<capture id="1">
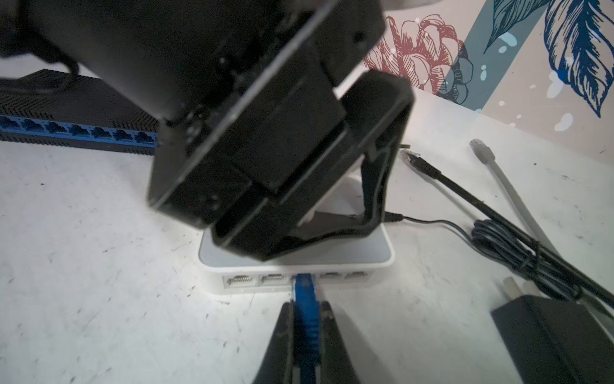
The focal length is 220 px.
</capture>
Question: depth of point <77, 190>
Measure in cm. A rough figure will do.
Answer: Roughly 14 cm.

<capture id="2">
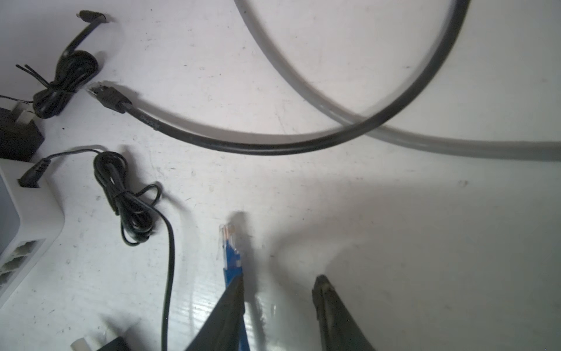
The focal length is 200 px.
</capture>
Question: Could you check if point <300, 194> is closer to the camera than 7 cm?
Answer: No.

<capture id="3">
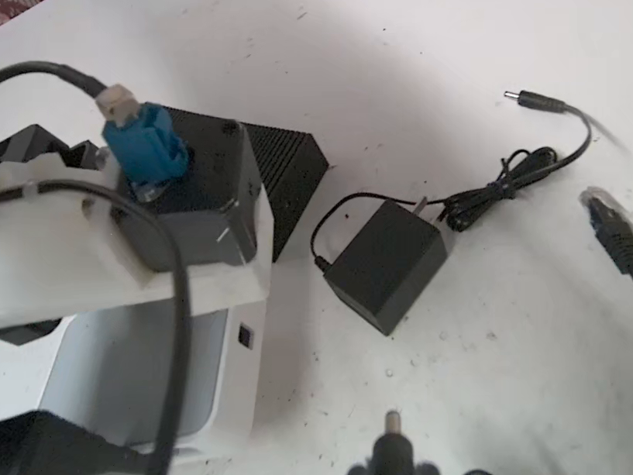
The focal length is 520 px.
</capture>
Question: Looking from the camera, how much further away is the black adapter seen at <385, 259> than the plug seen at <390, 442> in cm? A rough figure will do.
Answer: Roughly 14 cm.

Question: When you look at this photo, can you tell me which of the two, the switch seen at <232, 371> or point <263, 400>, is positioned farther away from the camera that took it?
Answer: Point <263, 400>.

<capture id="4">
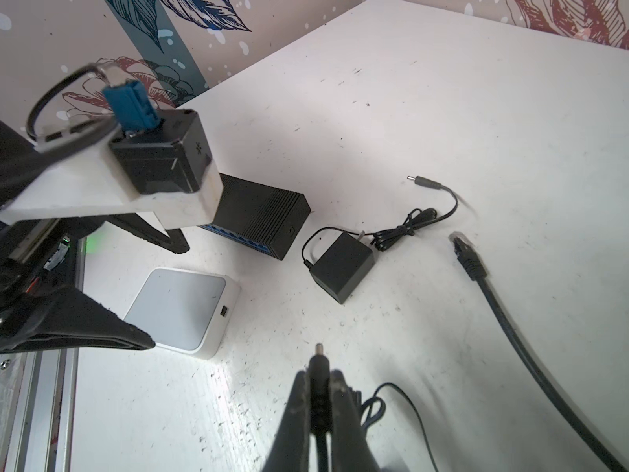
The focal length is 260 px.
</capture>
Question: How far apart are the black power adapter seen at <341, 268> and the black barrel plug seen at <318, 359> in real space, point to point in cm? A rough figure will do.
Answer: Roughly 13 cm.

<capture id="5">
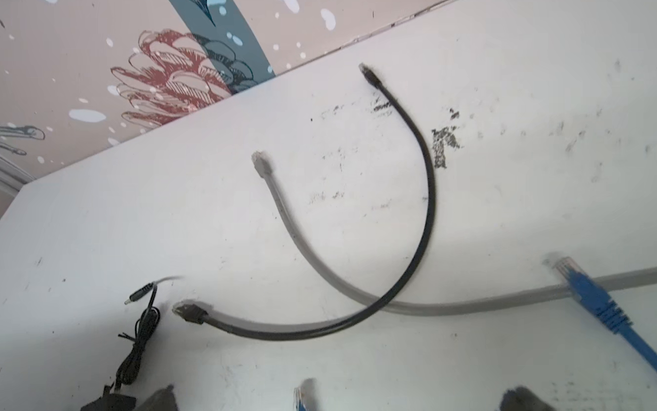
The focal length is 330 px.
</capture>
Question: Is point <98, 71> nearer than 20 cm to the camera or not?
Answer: No.

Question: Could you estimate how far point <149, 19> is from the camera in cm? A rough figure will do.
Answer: Roughly 51 cm.

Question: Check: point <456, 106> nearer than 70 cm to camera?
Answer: Yes.

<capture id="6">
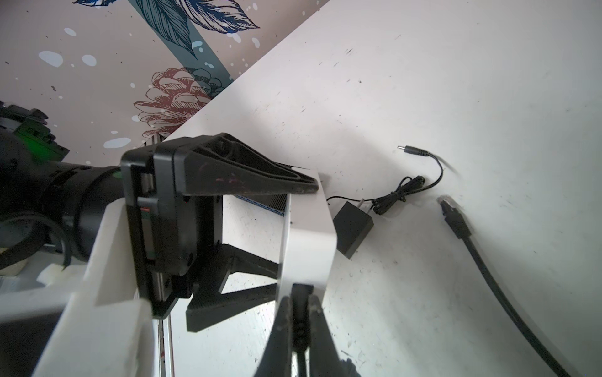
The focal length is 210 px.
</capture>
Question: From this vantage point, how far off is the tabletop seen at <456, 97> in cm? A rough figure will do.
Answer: Roughly 28 cm.

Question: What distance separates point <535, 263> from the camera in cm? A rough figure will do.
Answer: Roughly 18 cm.

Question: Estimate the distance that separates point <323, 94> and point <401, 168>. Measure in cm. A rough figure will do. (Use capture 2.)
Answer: Roughly 6 cm.

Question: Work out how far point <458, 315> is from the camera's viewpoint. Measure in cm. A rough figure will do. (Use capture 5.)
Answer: Roughly 22 cm.

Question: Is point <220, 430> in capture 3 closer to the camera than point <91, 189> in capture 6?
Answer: No.

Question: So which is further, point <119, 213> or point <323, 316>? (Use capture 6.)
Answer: Point <119, 213>.

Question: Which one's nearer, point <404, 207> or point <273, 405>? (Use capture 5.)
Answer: Point <273, 405>.

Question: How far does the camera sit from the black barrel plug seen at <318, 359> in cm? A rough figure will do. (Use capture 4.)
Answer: Roughly 10 cm.

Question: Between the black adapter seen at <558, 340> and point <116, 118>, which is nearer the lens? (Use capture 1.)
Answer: The black adapter seen at <558, 340>.

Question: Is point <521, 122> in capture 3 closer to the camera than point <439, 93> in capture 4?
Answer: Yes.

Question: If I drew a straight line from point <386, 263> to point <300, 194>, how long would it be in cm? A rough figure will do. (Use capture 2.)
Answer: Roughly 5 cm.

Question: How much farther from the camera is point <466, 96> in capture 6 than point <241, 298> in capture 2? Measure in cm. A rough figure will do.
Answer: 19 cm.

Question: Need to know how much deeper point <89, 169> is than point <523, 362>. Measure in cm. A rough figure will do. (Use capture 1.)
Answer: Roughly 5 cm.

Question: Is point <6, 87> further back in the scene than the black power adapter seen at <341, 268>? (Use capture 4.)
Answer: Yes.

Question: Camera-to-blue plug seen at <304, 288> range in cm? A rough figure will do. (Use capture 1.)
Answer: Roughly 10 cm.

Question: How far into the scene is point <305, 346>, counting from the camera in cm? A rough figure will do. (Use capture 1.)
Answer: Roughly 8 cm.

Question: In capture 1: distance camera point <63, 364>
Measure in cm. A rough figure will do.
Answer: Roughly 8 cm.

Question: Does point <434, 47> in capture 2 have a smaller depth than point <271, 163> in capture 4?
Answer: Yes.

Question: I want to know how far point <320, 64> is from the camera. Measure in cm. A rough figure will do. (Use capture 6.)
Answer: Roughly 45 cm.

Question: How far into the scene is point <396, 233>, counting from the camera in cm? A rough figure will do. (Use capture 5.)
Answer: Roughly 27 cm.

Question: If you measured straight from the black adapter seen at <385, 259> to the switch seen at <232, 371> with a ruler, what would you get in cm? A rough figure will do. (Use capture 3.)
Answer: Roughly 8 cm.

